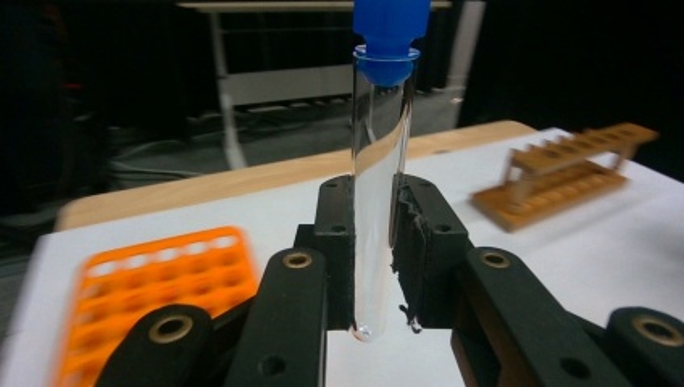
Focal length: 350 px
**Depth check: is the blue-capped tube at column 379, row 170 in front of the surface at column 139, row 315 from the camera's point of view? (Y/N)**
Y.

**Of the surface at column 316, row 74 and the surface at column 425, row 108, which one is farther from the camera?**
The surface at column 425, row 108.

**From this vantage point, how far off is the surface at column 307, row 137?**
6.6 ft.

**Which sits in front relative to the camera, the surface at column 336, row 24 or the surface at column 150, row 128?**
The surface at column 150, row 128.

